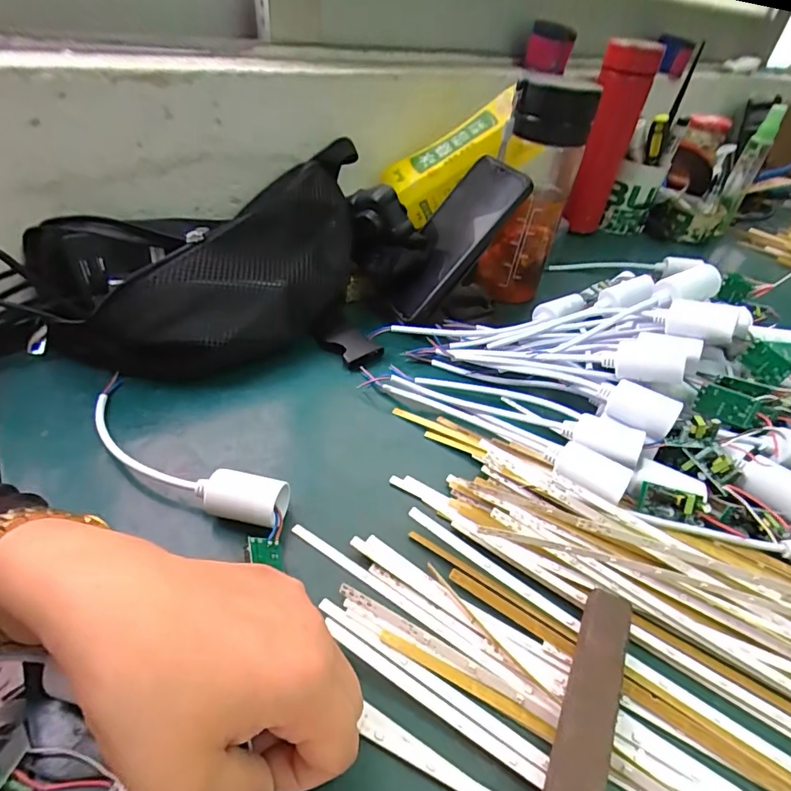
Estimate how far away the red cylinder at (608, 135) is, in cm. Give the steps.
Edges: (641, 41), (568, 231)
True size ~ 26.4 cm
Apparent size = sqrt((641 - 568)**2 + (231 - 41)**2) = 204 px
Focal length ~ 470 px
Distance = focal length * true size / apparent size = 470 * 26.4 / 204 = 60.8 cm
